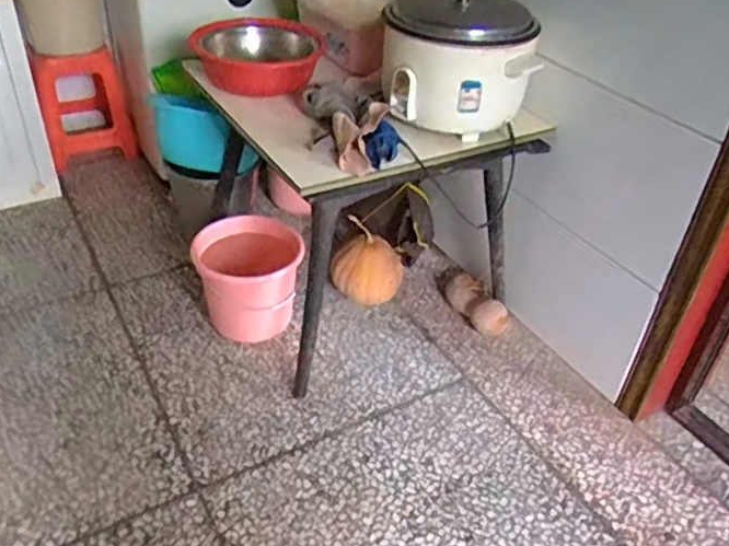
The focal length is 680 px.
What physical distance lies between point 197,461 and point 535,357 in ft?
3.196

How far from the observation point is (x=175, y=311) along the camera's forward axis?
2036 mm

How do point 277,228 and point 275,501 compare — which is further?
point 277,228

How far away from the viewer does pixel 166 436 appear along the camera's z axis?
1.683 meters

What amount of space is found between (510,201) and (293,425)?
2.685 ft

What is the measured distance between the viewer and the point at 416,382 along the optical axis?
186.3 cm

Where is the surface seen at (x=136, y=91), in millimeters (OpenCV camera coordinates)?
(-851, -678, 2519)

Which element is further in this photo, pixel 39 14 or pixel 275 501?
pixel 39 14

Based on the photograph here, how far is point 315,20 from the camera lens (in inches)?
77.19

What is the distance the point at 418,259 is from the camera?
2173 mm

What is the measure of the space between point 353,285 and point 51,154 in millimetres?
1170

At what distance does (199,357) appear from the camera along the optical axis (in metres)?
1.908

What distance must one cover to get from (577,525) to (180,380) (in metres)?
1.050

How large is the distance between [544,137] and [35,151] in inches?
65.15

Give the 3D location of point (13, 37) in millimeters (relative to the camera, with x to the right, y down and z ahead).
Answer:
(-1063, -713, 2038)

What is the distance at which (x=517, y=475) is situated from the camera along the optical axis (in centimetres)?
164.7

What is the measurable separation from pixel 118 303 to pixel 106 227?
1.292 ft

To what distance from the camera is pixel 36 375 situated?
179.3cm

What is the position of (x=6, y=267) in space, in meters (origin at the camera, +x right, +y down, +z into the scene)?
(-1.103, -0.017, 2.079)

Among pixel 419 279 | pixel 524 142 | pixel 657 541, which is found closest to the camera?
pixel 657 541

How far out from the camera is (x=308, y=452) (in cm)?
168.6

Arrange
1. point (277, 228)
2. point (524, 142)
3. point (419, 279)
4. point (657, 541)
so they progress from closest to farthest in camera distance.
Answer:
point (657, 541) → point (524, 142) → point (277, 228) → point (419, 279)

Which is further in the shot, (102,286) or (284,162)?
(102,286)
